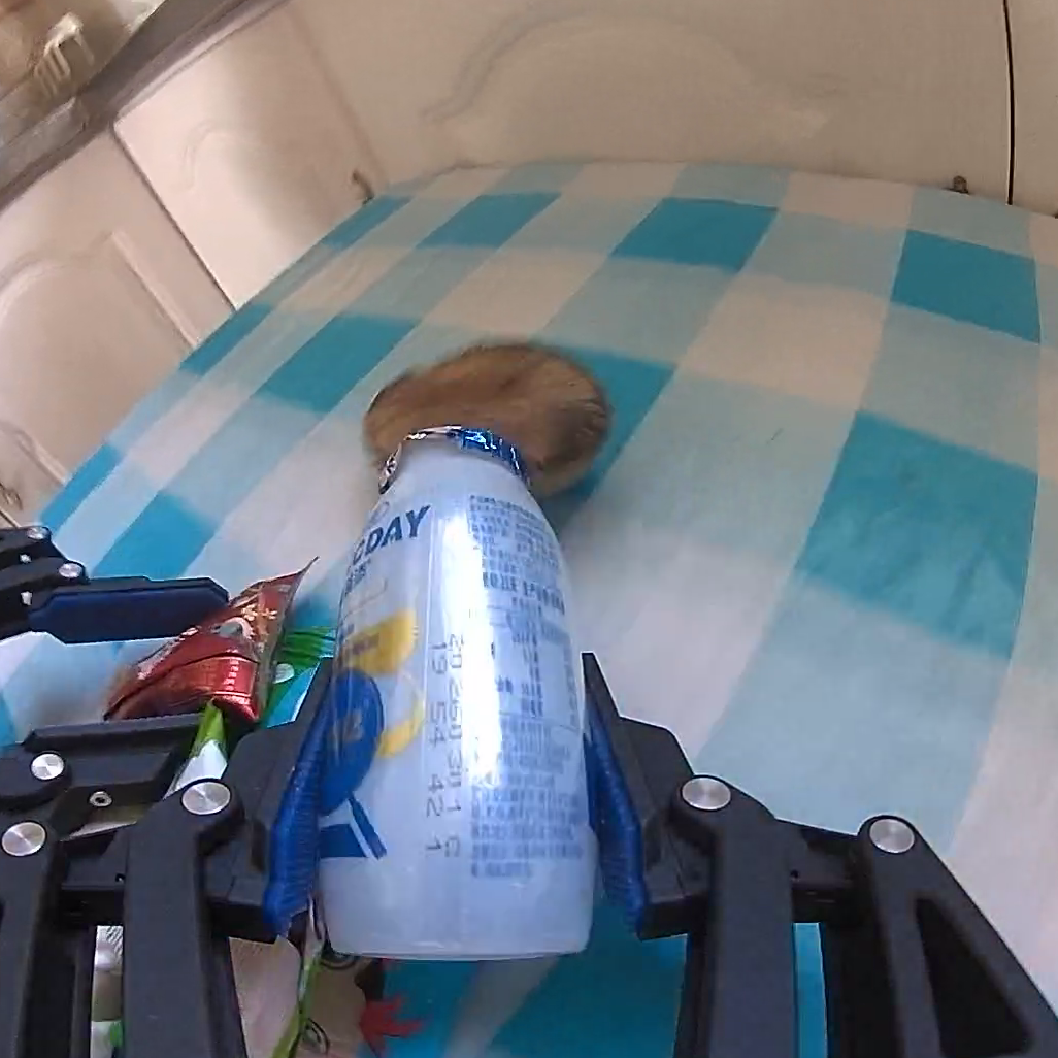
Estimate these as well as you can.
| the white plastic yogurt bottle located at (452, 832) z distance from camera | 3 inches |
